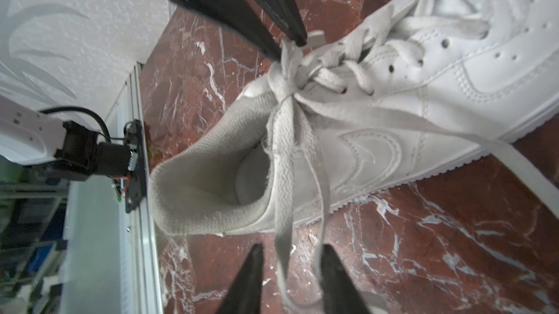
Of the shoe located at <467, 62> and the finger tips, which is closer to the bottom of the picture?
the finger tips
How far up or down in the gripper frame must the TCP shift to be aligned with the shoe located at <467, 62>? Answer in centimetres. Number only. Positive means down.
-7.2
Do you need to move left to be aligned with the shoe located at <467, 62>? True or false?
false
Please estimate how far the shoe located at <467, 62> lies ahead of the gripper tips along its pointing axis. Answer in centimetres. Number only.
3.9
